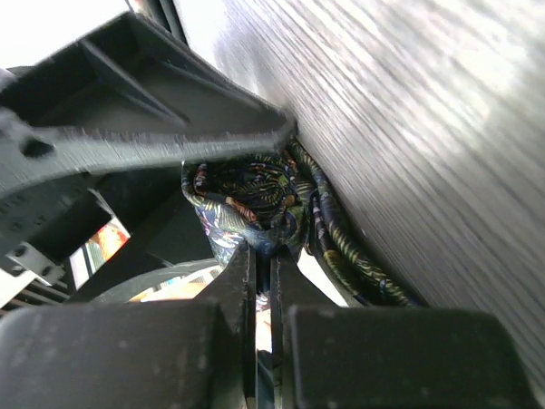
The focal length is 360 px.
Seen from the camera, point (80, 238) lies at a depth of 0.188 metres.
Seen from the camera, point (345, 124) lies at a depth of 0.090 metres.
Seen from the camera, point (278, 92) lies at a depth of 0.129 metres.
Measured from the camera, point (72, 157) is 0.116 metres away.
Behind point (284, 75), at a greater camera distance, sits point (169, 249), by 0.070 metres.
